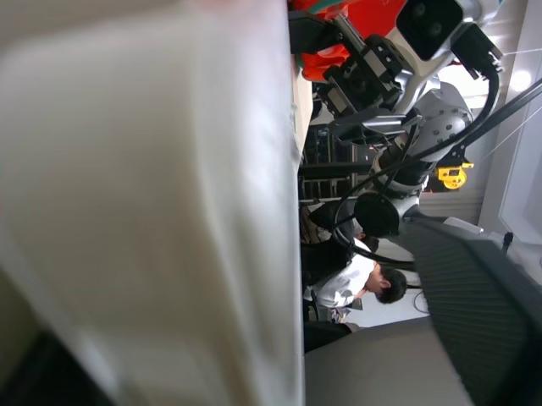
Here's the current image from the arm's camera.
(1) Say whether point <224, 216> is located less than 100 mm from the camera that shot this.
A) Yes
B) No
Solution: A
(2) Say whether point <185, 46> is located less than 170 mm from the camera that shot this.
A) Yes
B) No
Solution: A
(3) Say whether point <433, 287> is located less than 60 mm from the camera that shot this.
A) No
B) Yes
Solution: A
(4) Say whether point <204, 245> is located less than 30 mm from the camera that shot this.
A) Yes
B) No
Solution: B
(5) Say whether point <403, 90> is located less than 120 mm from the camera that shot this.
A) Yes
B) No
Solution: B
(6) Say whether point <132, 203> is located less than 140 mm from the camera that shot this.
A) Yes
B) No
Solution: A
